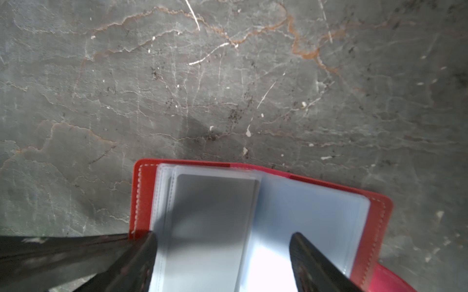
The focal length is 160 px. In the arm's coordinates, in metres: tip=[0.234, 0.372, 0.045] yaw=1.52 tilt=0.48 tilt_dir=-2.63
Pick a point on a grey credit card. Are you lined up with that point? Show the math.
Grey credit card: pixel (215, 214)
Where the gripper would land: (227, 229)
Error right in the picture ≈ -0.007 m
Error up in the picture ≈ 0.010 m
Picture right, in the arm's axes = (cos(yaw), sin(yaw)) = (cos(1.52), sin(1.52)) = (0.051, 0.999)
Picture up, in the arm's axes = (-sin(yaw), cos(yaw)) = (-0.999, 0.051)
Move = error right · picture right + error up · picture up = -0.007 · (0.051, 0.999) + 0.010 · (-0.999, 0.051) = (-0.010, -0.006) m
New position = tip + move = (0.234, 0.372) + (-0.010, -0.006) = (0.224, 0.366) m
Distance to move = √((-0.010)² + (-0.006)²) = 0.012 m
Lined up (within 0.02 m)? 0.012 < 0.02, so yes
